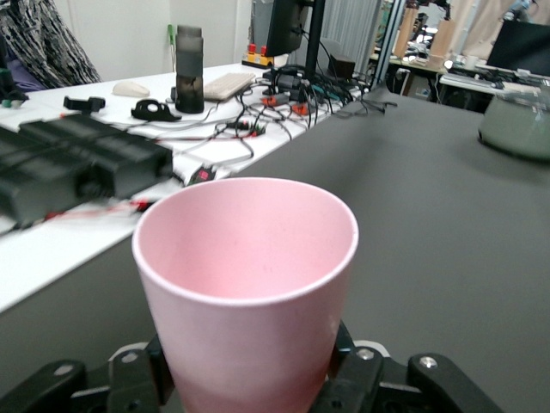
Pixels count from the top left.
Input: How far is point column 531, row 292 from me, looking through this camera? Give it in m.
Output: 0.444
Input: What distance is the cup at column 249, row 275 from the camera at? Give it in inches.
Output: 6.1
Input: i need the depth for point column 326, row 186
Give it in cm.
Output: 63.5
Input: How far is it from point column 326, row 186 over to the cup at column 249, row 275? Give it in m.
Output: 0.497
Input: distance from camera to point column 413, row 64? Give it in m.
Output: 2.725
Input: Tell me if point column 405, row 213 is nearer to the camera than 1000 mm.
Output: Yes.
